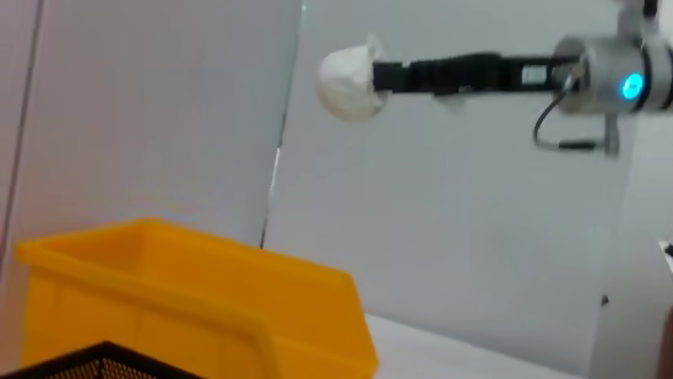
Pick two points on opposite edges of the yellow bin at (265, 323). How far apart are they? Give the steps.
Real span ≈ 24.1 cm
Edges: (31, 276), (374, 372)
Span in pixels = √((374 − 31)² + (372 − 276)²) = 356 px
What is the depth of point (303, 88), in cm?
91.5
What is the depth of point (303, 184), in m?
0.916
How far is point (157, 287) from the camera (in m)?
0.458
